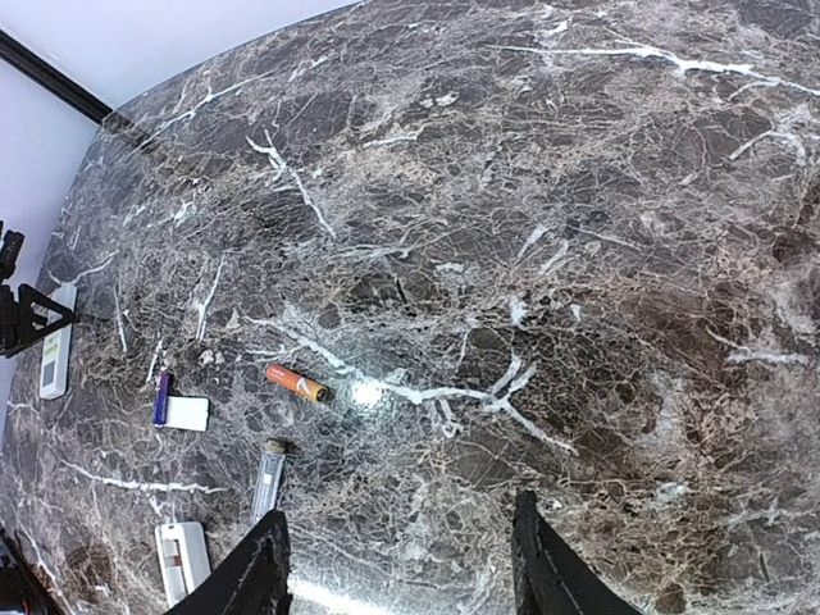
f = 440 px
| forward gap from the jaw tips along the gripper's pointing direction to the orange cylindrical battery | 15.3 centimeters |
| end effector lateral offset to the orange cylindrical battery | 7.0 centimeters to the left |
